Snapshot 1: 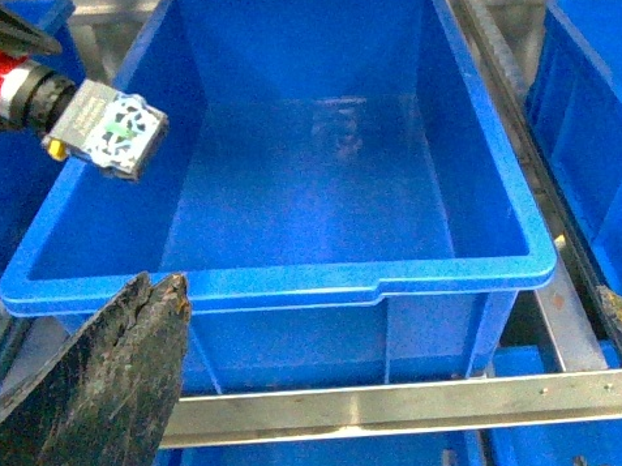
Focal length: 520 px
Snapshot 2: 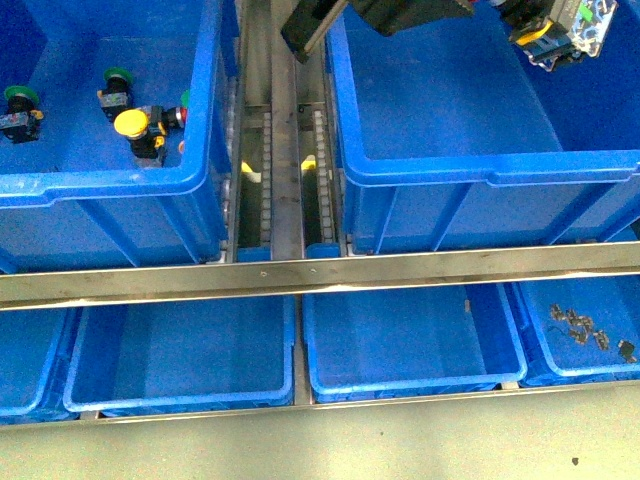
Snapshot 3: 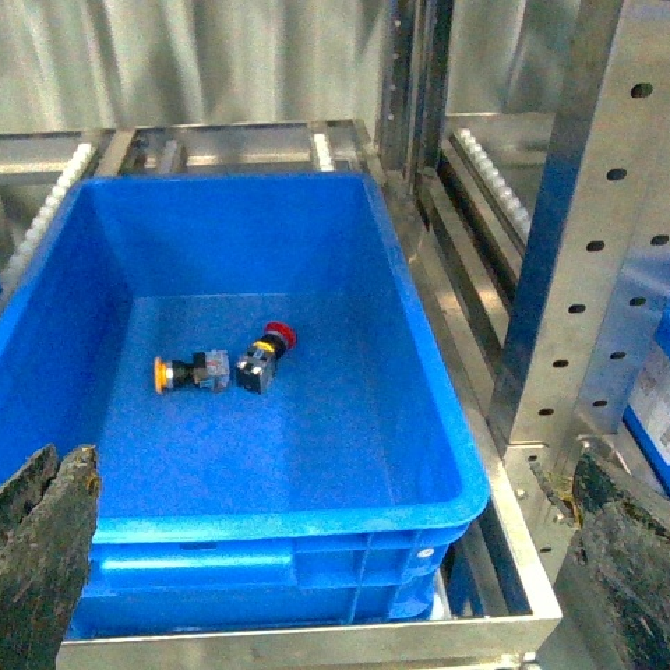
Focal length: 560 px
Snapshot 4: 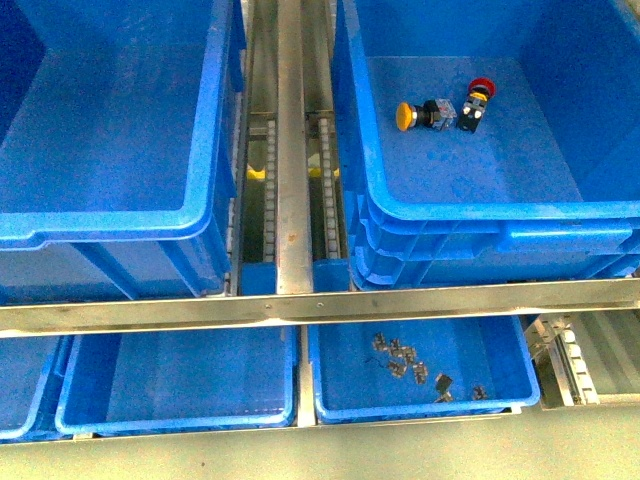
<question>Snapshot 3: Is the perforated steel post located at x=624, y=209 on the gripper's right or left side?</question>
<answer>right</answer>
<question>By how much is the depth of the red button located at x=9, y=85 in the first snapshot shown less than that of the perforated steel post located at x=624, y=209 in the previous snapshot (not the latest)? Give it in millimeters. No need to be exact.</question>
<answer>113</answer>
